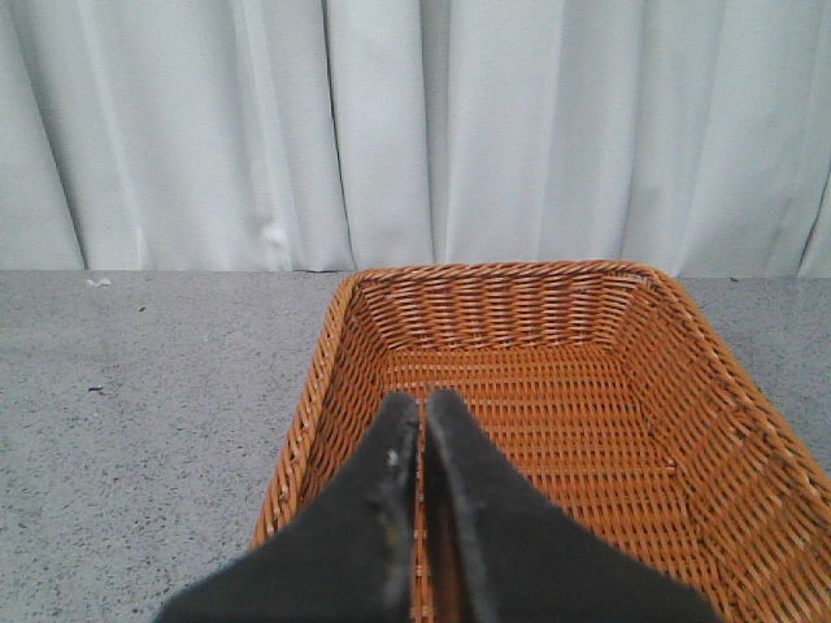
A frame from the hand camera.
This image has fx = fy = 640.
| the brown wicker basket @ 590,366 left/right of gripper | right |
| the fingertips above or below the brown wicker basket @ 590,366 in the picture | below |
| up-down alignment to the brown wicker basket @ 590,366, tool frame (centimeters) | 14.3 down |
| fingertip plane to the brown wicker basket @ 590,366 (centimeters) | 31.1 |
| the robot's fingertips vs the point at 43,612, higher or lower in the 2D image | higher |
